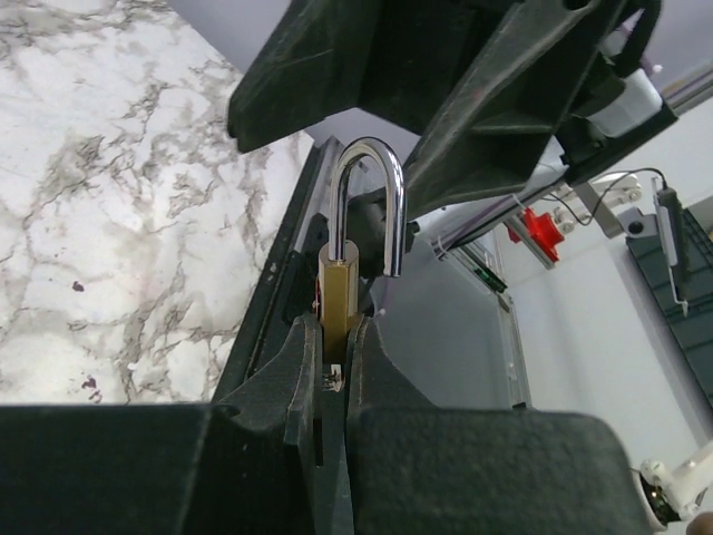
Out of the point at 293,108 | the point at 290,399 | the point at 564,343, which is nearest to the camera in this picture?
the point at 290,399

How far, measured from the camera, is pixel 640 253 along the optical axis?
2527 millimetres

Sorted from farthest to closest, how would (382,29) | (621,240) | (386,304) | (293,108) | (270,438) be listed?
(621,240), (386,304), (382,29), (293,108), (270,438)

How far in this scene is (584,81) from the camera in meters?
0.257

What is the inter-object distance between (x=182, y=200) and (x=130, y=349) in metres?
0.179

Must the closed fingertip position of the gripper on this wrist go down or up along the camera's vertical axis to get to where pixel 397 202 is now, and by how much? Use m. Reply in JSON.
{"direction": "up", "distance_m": 0.037}

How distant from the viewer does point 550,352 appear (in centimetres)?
249.5

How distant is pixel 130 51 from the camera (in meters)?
0.510

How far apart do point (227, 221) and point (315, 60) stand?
0.377 metres

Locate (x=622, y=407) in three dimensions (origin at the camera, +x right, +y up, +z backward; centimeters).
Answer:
(127.6, -65.4, -210.6)

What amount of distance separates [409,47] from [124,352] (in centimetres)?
31.4

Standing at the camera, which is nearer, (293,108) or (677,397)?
(293,108)

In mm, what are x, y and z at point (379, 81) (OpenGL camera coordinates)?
(8, 80, -182)

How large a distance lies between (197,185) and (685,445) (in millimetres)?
2281

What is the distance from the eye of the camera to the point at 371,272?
0.485m

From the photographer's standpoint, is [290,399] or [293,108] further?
[293,108]

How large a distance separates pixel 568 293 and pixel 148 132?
2.656 metres

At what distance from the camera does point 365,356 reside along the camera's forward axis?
0.341 feet

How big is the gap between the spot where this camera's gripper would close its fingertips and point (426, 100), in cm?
9.9

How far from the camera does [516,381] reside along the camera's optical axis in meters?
0.857

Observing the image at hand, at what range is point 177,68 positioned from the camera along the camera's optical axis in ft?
1.835

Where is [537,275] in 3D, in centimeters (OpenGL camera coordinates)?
(116.9, -1.9, -287.1)

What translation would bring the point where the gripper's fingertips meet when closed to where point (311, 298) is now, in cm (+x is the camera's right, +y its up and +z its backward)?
(-5.3, -1.2, -38.8)

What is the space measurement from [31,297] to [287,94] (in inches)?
11.37

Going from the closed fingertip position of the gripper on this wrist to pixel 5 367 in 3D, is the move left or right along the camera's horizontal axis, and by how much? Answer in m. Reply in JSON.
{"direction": "left", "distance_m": 0.229}

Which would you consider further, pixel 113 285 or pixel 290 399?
pixel 113 285

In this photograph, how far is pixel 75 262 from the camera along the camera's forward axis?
0.352m
